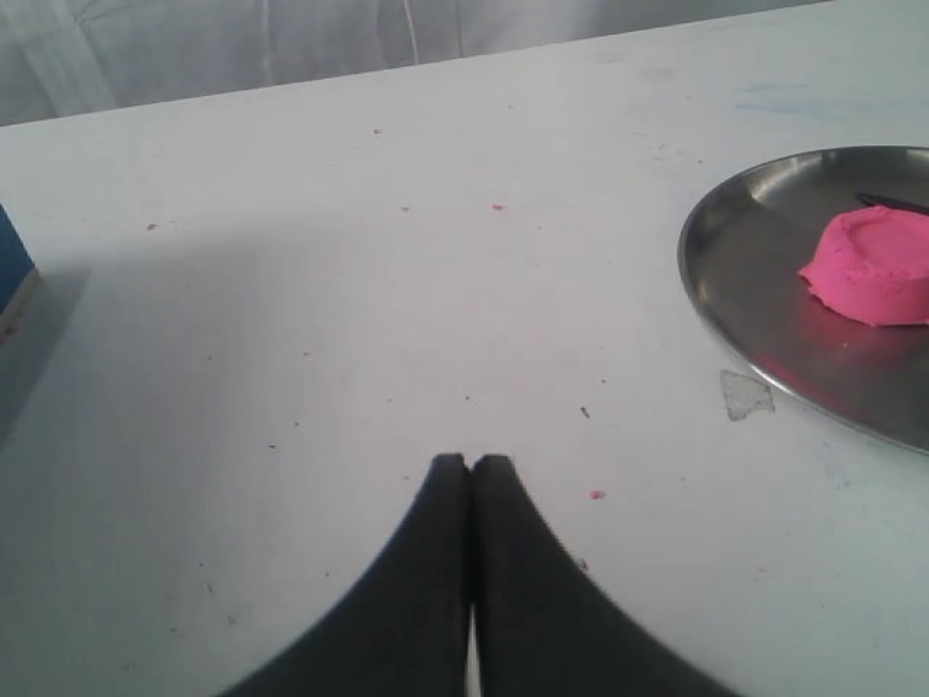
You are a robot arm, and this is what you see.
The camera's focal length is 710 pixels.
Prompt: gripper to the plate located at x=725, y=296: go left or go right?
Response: It's right for the plate located at x=725, y=296.

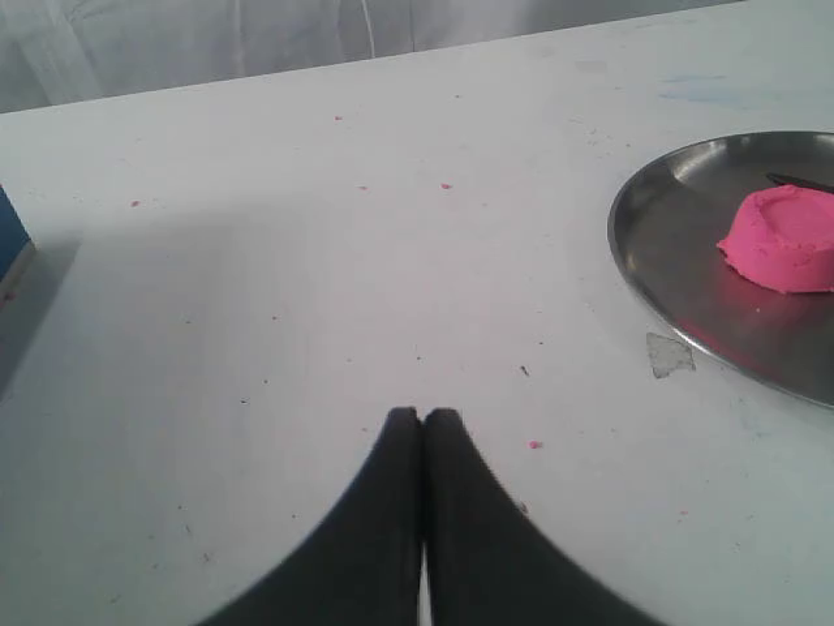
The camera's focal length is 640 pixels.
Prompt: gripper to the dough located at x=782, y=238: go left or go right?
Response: It's right for the dough located at x=782, y=238.

